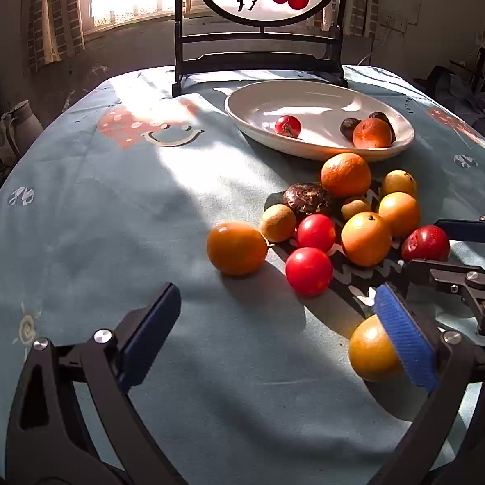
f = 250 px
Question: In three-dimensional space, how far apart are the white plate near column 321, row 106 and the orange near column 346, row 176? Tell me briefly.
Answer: roughly 0.235 m

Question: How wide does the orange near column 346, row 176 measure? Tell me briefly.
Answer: Around 0.044 m, I'd say.

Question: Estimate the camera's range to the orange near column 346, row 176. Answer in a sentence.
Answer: Its depth is about 0.200 m.

